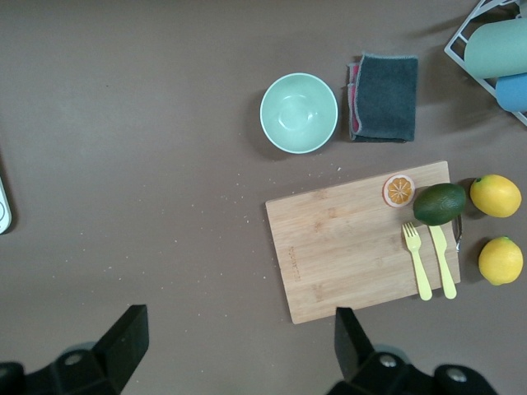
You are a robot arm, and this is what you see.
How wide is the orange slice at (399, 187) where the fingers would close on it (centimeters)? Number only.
6
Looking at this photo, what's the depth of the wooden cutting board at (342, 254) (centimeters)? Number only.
57
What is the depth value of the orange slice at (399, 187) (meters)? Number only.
0.55
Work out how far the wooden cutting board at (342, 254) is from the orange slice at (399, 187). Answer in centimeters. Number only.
15
